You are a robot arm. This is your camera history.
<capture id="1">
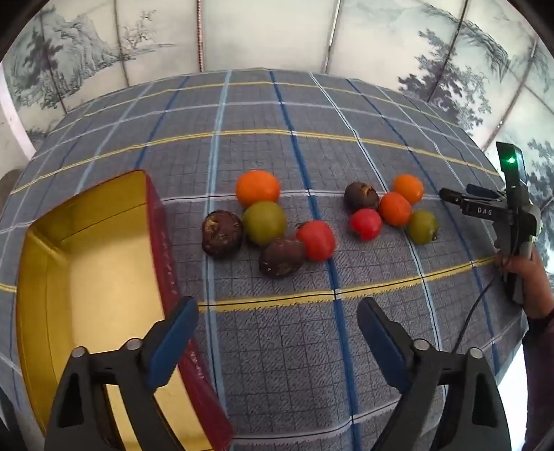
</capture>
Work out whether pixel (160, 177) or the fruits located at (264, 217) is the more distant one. Pixel (160, 177)
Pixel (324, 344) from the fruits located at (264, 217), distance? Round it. Roughly 11 cm
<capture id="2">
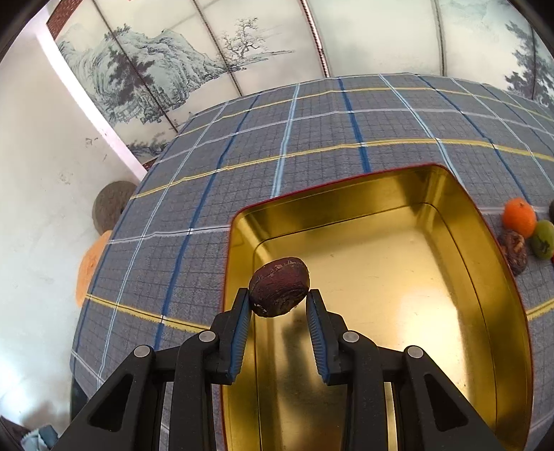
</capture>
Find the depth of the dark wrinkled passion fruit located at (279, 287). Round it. Roughly 10 cm
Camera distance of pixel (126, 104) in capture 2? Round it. Roughly 98 cm
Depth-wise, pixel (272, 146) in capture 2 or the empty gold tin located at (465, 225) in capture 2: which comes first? The empty gold tin located at (465, 225) in capture 2
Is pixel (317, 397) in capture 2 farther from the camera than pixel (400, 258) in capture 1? No
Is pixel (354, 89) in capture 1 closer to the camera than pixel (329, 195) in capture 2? No
